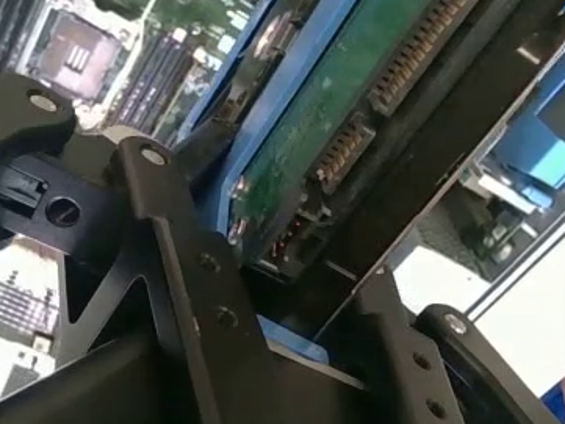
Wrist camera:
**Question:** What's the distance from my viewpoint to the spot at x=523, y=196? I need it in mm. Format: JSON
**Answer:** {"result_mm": 395}

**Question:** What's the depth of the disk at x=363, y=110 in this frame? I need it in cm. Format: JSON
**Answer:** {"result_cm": 10.6}

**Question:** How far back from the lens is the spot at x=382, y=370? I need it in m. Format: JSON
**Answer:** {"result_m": 0.099}

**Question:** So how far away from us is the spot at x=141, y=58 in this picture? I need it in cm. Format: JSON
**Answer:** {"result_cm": 47.0}

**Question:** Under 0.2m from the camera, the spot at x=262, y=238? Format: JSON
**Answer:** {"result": true}

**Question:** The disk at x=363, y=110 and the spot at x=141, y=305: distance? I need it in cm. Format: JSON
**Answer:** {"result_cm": 4.9}

